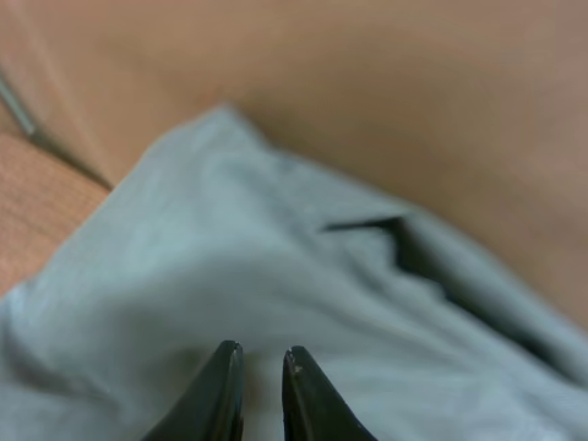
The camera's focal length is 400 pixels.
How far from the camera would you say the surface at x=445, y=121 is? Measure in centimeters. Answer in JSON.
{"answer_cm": 11.0}
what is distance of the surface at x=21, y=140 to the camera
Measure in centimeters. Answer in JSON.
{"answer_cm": 30.6}
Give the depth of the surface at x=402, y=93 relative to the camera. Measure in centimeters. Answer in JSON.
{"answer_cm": 11.0}
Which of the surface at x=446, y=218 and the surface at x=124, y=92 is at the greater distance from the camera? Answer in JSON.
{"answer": "surface at x=124, y=92"}
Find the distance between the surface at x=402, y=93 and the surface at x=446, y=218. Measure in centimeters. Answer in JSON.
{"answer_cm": 4.7}
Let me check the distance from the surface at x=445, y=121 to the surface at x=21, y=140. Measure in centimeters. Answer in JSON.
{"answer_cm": 33.0}
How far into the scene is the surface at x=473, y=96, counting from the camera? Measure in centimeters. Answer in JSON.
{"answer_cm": 10.2}
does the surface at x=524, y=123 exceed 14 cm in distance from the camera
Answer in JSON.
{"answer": false}
